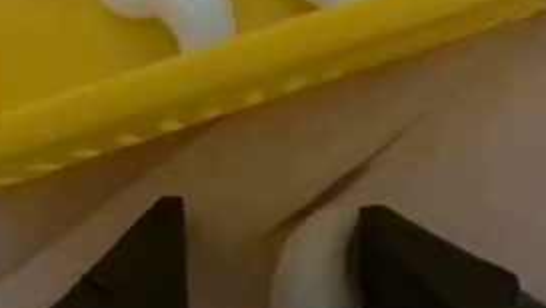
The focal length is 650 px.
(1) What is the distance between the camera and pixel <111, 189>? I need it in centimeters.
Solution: It's 10.2 cm away.
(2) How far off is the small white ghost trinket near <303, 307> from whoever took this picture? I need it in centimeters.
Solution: Somewhere near 9.8 cm.
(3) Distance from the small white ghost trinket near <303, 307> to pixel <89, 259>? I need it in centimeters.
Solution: It's about 3.4 cm.
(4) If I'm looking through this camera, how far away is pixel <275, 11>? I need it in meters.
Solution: Estimated at 0.108 m.
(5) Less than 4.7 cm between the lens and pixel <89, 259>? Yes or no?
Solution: no
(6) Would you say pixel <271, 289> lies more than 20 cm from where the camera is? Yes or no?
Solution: no
